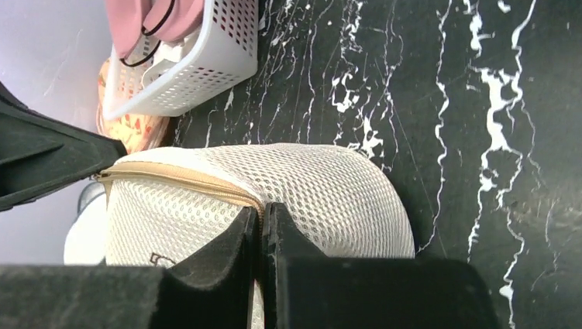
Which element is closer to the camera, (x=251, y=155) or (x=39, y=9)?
(x=251, y=155)

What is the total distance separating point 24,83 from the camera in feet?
2.051

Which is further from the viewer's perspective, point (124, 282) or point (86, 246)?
point (86, 246)

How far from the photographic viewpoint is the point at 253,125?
1.351ft

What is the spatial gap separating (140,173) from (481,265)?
22.1 centimetres

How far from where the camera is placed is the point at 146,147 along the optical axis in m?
0.533

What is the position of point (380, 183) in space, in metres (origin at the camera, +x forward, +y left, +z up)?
(0.233, -0.062, -0.013)

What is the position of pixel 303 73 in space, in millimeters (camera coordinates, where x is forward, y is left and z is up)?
(374, -13, 100)

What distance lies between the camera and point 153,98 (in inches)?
16.33

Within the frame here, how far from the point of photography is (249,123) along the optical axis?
0.419 metres

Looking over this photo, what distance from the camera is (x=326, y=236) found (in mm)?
171

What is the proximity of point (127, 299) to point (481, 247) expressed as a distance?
9.55 inches

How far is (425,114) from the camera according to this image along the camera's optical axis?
0.270m

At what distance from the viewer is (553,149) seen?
0.210m

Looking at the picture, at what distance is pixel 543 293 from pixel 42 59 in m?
0.827

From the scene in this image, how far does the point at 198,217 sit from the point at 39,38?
706 millimetres

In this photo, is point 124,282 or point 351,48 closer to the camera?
point 124,282

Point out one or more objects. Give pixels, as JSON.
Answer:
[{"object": "tan zipper band", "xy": [177, 179]}]
